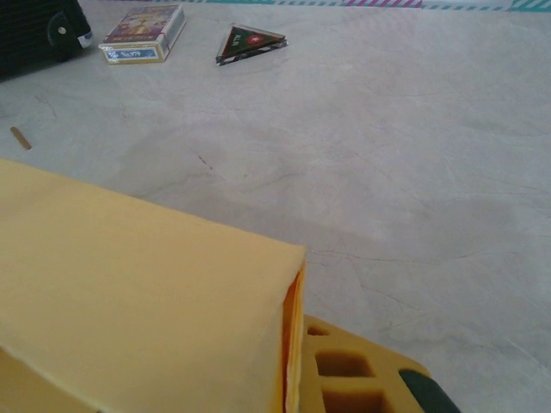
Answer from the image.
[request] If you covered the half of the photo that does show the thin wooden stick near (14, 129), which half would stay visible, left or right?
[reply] Right.
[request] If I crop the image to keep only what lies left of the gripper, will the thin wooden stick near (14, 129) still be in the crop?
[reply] Yes.
